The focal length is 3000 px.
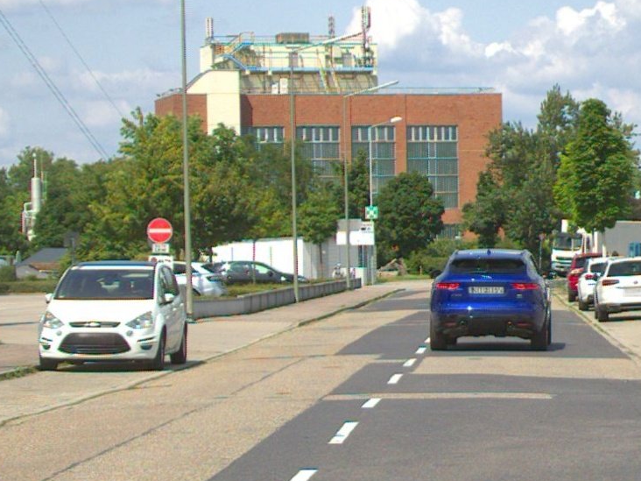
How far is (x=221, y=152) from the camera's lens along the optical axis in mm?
80325

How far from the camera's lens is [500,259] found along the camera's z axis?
1888 inches

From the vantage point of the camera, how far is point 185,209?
79881 mm

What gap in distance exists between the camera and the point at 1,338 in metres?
43.1

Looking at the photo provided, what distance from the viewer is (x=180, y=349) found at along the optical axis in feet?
146

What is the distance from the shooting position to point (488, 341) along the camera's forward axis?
4832cm

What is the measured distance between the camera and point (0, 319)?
43.0 m
